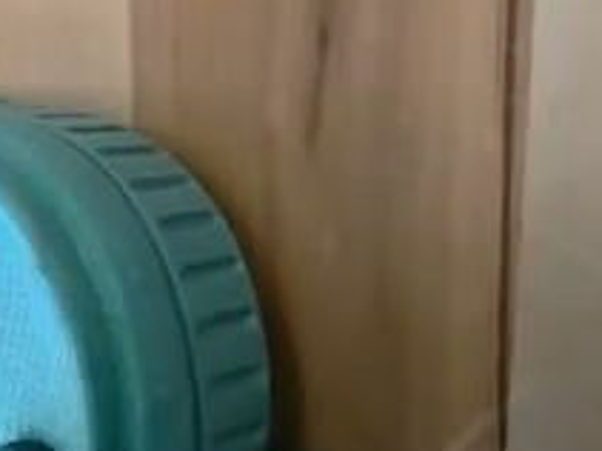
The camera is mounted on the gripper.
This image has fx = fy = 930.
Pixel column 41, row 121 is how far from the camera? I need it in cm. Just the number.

10.1

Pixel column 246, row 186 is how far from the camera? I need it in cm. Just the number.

10.3

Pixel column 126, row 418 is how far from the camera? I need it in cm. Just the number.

8.4

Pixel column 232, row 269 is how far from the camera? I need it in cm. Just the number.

9.8

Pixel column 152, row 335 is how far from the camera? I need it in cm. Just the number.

8.7

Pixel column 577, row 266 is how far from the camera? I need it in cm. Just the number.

8.9

